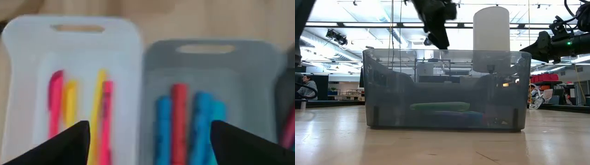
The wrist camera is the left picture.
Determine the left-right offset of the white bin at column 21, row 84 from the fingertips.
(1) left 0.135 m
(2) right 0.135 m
1
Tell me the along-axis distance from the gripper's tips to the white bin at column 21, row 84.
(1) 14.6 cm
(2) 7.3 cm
1
